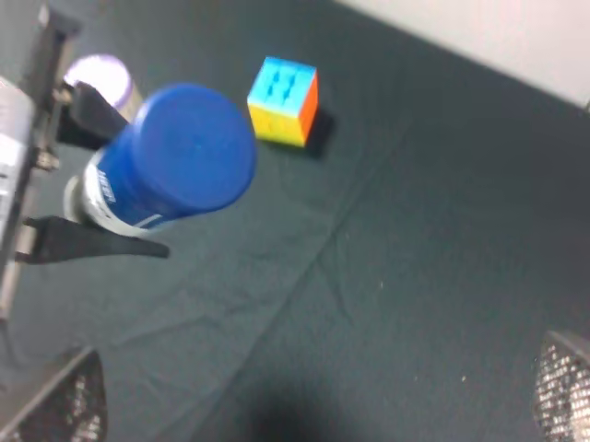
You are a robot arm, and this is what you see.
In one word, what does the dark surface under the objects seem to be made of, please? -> Fabric
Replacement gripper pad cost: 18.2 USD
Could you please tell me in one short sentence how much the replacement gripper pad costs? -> The replacement gripper pad costs 18.2 USD.
So how far away from us is the point at (358, 343) in this picture (cm)? -> About 50.9 centimetres.
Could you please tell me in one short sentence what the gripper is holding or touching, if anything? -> The gripper appears to be holding a cylindrical container with a blue top.
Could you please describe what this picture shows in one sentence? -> A robot gripper is at a blue-topped cylindrical container above a dark, creased cloth surface, with a small colourful cube and a whitish round object nearby.
